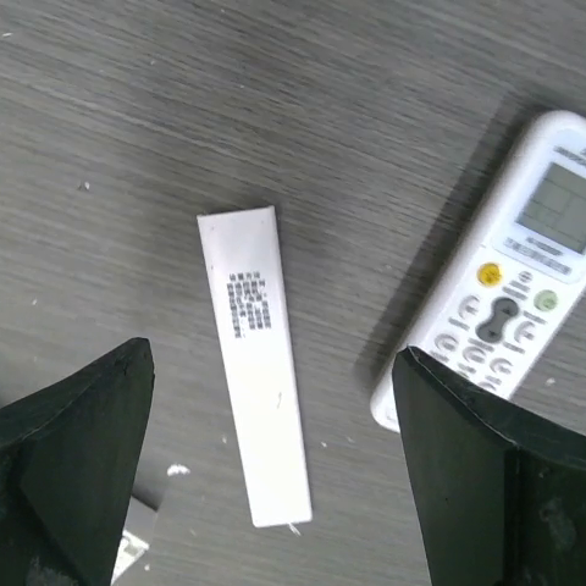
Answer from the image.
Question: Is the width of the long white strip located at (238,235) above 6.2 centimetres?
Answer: nope

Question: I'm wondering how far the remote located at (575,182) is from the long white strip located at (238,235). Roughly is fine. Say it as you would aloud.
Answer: twelve centimetres

